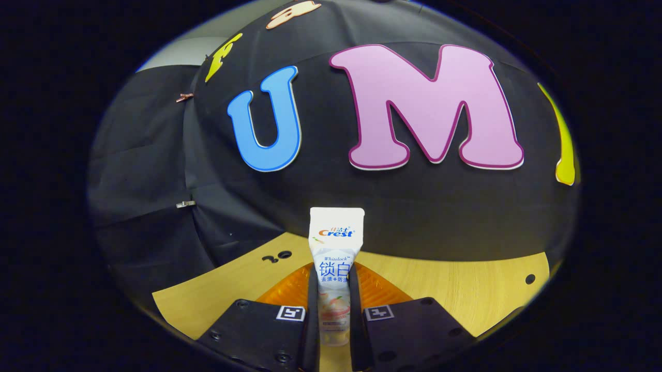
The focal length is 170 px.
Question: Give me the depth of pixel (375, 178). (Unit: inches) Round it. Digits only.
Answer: 14

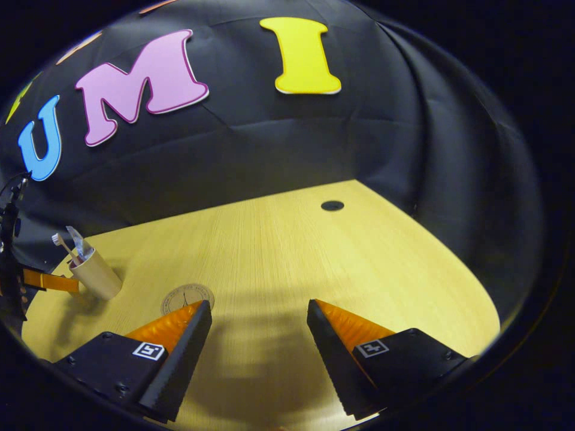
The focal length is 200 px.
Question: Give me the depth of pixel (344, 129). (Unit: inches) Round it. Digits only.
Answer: 18

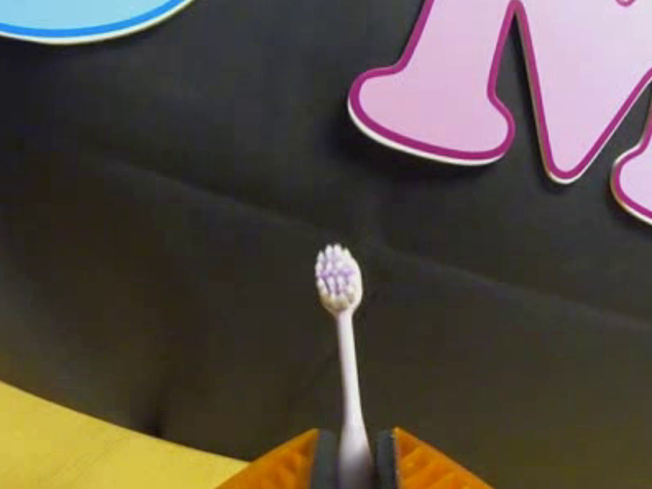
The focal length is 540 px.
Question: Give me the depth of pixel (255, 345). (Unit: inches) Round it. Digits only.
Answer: 15

